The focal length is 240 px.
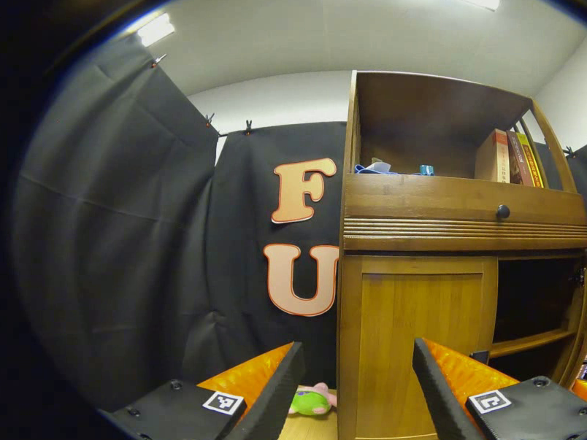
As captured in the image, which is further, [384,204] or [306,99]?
[306,99]

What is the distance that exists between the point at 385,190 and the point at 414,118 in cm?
54.3

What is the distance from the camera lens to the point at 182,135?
2.946 ft

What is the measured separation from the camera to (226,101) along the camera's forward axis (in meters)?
1.983

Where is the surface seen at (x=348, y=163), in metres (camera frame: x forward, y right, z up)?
(0.435, 0.102, 0.128)

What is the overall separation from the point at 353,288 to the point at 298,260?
523 millimetres

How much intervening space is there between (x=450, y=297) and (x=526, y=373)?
55.0cm

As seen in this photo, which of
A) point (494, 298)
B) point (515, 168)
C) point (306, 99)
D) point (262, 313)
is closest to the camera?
point (494, 298)

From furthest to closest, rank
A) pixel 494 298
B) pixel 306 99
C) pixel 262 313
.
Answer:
pixel 306 99
pixel 262 313
pixel 494 298

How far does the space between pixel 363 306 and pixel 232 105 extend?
2214 mm

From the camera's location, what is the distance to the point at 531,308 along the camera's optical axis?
1.176 ft

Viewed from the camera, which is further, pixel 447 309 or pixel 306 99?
pixel 306 99

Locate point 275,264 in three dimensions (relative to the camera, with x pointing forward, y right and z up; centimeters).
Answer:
(89.5, -7.4, -19.3)

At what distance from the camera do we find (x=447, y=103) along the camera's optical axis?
56.7 cm

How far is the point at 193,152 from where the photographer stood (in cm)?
96.8

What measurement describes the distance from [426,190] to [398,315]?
24.7 centimetres

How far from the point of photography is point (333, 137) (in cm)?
103.9

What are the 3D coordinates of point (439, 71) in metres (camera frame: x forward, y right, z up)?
(1.440, 1.180, 1.651)

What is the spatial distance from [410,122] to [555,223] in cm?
63.5

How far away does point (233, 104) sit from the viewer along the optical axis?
1915 millimetres

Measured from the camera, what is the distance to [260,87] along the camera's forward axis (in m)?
1.905

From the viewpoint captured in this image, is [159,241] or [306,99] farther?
[306,99]

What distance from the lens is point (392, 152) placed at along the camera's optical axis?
2.579 ft
